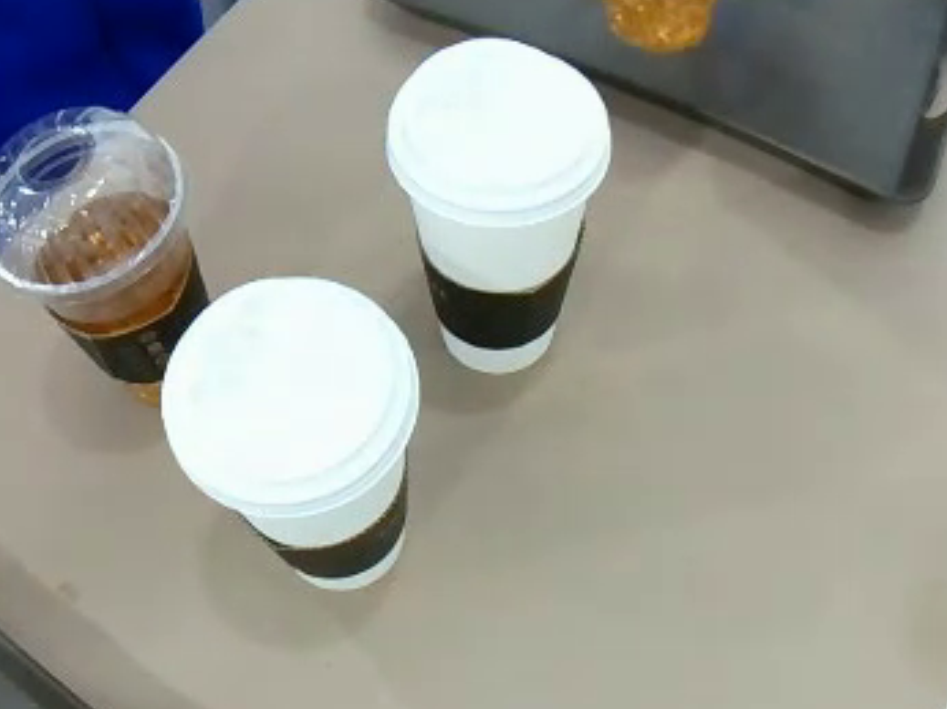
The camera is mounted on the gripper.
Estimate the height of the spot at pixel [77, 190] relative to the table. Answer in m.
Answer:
0.164 meters
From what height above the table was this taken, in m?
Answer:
0.463 meters
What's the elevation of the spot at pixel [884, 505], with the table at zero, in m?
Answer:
0.000 meters
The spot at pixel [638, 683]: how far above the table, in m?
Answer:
0.000 meters
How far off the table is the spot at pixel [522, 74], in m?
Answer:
0.167 meters
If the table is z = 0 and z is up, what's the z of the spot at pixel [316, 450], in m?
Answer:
0.163 meters
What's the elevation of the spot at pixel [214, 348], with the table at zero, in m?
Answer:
0.169 meters
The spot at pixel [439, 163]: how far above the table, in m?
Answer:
0.164 meters
